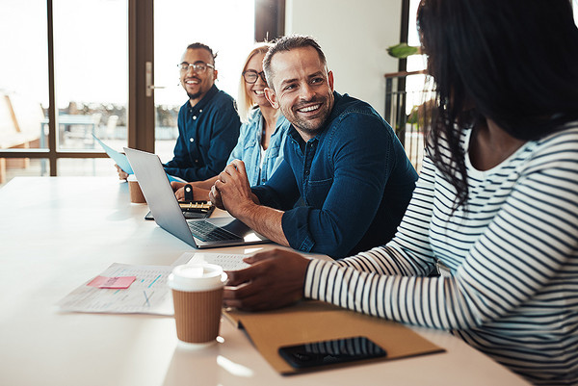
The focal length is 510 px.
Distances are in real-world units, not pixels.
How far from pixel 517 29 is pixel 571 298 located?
0.43 m

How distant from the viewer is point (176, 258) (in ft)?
3.86

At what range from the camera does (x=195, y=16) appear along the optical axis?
425 centimetres

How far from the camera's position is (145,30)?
4.14 meters

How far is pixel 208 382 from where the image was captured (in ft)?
2.05

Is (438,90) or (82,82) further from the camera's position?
(82,82)

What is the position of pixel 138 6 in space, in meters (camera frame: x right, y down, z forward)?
(-1.21, -1.50, 4.09)

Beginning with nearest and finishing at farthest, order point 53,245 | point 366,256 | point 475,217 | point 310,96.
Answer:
point 475,217 < point 366,256 < point 53,245 < point 310,96

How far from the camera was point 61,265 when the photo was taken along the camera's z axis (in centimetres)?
111

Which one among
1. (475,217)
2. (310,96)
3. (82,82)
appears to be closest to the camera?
(475,217)

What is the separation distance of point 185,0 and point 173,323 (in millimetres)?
3901

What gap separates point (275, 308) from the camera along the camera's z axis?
0.84 meters

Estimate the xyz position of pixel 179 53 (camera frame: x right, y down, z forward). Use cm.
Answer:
(-91, -116, 423)

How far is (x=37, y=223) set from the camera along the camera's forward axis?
1521 mm

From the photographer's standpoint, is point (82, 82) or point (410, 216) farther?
point (82, 82)

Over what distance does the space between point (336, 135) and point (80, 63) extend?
3304mm

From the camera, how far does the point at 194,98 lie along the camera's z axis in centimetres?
333

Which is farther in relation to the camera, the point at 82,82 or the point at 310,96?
the point at 82,82

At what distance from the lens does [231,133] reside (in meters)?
3.07

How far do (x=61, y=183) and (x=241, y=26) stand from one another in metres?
2.50

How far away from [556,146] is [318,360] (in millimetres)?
464

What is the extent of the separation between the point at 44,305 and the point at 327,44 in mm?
3791

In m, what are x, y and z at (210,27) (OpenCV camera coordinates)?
(-0.66, -1.40, 4.29)
